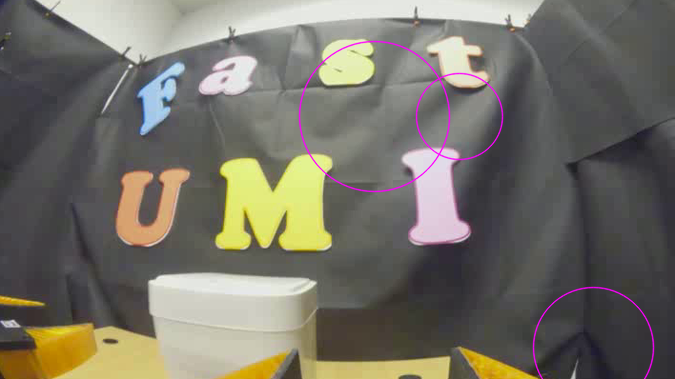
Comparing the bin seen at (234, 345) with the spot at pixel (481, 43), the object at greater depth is the spot at pixel (481, 43).
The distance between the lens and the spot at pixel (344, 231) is 80.9 centimetres.
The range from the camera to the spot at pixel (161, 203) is 90.8 centimetres.
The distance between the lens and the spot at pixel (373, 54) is 99.6 centimetres.
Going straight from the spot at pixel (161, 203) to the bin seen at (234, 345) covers 81.0 centimetres.
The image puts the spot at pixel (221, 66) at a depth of 108.7 centimetres.
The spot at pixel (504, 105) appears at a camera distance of 80.1 centimetres.
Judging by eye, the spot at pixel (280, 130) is 93.6 centimetres from the camera.
